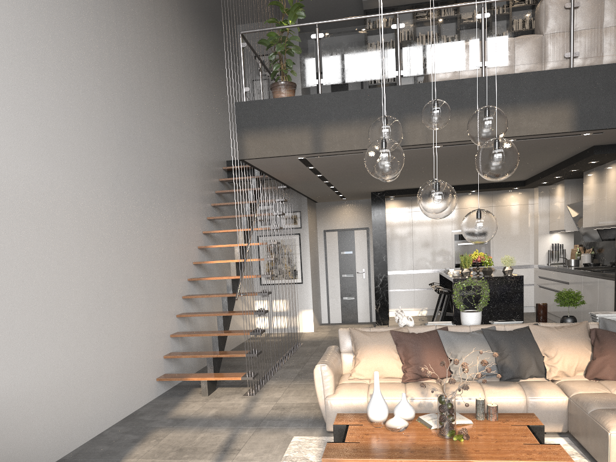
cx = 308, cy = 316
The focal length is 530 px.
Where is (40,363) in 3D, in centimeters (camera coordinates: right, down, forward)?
(-214, 37, 422)

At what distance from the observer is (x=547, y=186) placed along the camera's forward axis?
937cm

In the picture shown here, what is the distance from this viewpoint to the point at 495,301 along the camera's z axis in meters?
7.02

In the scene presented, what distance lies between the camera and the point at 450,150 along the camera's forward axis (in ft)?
19.3

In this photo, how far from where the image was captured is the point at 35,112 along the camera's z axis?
4259 mm

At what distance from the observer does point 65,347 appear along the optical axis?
179 inches

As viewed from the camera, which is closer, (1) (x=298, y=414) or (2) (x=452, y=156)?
(1) (x=298, y=414)

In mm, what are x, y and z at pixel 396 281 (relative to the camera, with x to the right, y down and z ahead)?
(1736, -694, 10301)

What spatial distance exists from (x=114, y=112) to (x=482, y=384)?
4.55 meters

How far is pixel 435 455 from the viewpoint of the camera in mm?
3180

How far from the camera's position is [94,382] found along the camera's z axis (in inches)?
195

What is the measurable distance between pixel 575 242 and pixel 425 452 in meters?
7.58

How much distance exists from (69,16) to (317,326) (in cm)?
739

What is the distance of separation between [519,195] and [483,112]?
23.7 feet

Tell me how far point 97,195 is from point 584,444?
478 cm

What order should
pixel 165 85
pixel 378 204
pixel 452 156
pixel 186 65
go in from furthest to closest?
pixel 378 204 → pixel 186 65 → pixel 165 85 → pixel 452 156

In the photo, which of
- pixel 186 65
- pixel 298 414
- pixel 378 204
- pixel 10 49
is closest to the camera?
pixel 10 49

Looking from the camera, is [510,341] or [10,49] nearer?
[10,49]

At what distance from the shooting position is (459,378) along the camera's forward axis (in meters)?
4.76

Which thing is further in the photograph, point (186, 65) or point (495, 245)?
point (495, 245)

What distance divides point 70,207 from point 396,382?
130 inches

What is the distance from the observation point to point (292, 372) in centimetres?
712

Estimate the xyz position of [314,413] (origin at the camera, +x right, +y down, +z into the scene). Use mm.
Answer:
(69, 972, 5286)
